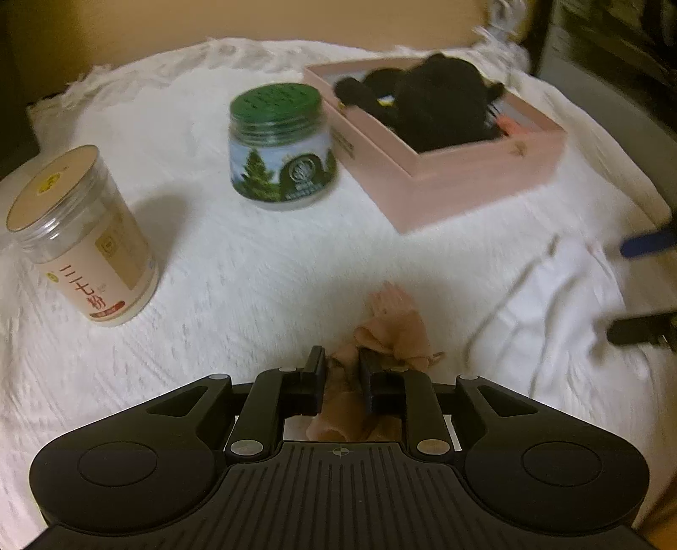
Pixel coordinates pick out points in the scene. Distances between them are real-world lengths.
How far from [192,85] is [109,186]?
19.4 centimetres

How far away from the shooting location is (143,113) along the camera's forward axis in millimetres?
256

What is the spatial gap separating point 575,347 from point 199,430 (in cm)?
20.9

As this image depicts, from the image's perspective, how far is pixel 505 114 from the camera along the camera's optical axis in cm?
28.6

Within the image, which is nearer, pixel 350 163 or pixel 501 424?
pixel 501 424

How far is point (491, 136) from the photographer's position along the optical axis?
0.639 feet

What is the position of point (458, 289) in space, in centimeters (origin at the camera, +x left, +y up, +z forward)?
(-7.8, -0.9, 19.8)

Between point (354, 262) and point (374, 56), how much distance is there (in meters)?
0.309

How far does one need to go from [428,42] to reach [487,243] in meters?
0.334

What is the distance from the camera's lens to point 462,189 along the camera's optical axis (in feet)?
0.703

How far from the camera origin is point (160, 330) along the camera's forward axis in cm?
17.9

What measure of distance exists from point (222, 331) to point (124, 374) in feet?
0.246

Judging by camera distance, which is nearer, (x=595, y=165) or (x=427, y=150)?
(x=427, y=150)

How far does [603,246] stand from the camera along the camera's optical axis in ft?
0.737

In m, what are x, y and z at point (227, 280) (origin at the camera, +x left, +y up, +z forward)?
(0.076, -0.003, 0.203)

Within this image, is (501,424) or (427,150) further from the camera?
(427,150)

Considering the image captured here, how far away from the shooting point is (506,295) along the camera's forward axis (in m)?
0.195

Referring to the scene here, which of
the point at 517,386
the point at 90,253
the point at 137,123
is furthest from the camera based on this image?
the point at 137,123

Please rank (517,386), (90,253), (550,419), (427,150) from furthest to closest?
(427,150) → (517,386) → (90,253) → (550,419)

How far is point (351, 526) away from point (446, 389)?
0.205ft

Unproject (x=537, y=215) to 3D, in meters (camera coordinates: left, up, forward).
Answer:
(-0.181, 0.056, 0.246)

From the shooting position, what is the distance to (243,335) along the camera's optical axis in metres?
0.180

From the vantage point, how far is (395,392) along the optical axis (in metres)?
0.096
